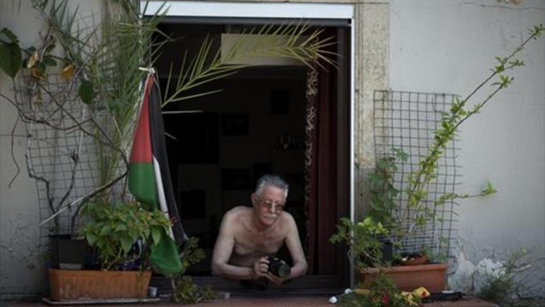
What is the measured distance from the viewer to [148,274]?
7418mm

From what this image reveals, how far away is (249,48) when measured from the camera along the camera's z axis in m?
8.18

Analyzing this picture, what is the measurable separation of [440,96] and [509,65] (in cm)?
56

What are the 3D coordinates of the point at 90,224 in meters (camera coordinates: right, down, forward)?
(-1.16, 0.45, 7.20)

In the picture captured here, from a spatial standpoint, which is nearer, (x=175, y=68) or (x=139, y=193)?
(x=139, y=193)

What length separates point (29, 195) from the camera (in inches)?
304

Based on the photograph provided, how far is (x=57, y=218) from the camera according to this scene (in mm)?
7680

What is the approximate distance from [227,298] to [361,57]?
192cm

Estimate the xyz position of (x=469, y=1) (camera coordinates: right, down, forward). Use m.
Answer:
(1.41, -1.09, 8.14)

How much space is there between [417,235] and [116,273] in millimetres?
2133

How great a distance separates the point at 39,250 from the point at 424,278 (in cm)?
262

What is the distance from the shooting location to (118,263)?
7.34 meters

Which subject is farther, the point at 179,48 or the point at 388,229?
the point at 179,48

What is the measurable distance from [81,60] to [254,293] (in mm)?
1977

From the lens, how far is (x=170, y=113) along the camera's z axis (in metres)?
9.43

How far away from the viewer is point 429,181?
7.94 m

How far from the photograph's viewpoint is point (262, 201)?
7637mm

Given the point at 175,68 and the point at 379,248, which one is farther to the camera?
the point at 175,68

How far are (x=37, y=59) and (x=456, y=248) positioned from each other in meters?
3.21

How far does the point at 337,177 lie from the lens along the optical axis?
317 inches

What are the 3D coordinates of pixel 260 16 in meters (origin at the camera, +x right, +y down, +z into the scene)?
(-0.08, -0.95, 7.88)
